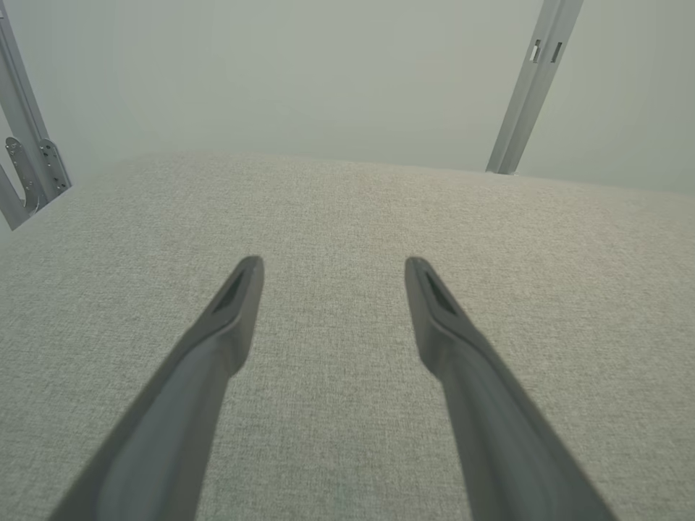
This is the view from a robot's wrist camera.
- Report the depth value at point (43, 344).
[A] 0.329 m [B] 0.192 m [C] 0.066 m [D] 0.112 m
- [B] 0.192 m
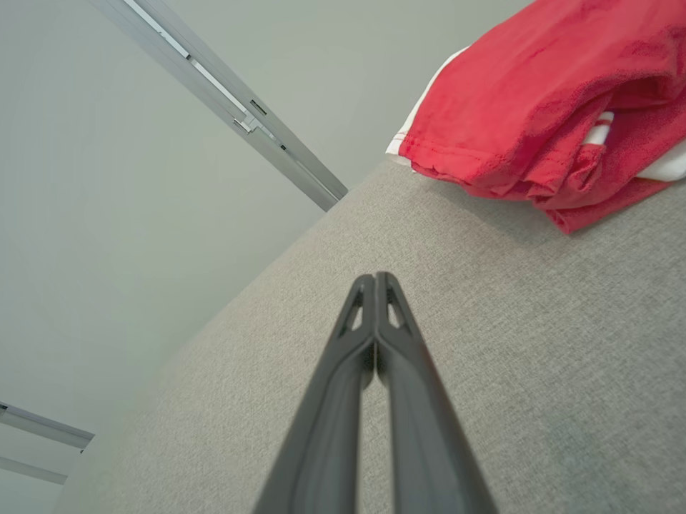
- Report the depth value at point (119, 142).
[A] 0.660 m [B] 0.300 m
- [A] 0.660 m
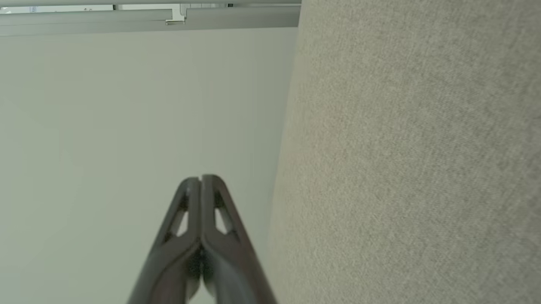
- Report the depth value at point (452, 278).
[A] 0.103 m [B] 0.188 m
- [B] 0.188 m
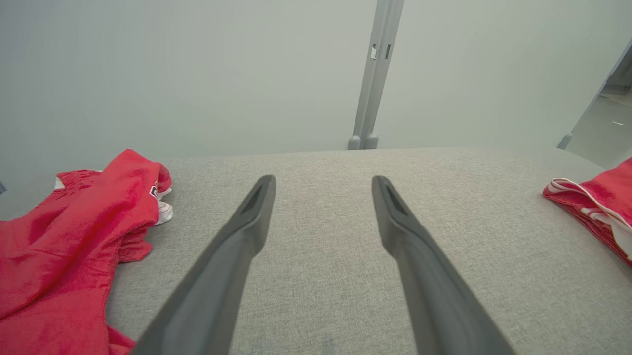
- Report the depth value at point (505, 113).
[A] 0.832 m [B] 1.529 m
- [A] 0.832 m
